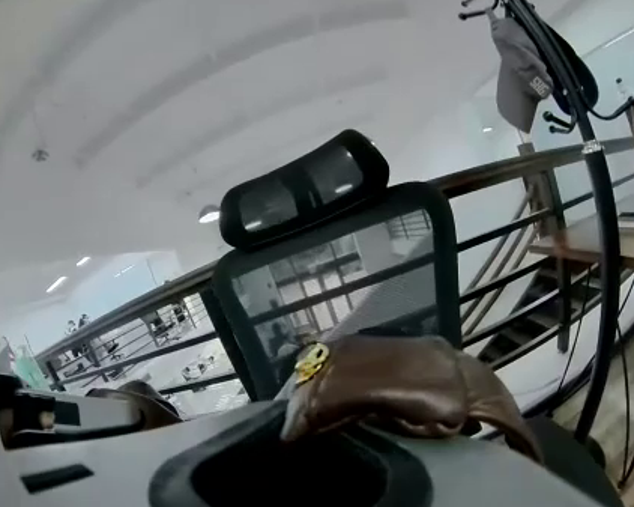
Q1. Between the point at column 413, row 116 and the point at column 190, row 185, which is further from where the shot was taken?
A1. The point at column 190, row 185

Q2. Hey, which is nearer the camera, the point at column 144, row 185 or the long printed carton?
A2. Not in the image

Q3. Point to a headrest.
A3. column 305, row 190

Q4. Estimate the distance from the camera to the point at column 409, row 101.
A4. Around 3.5 meters

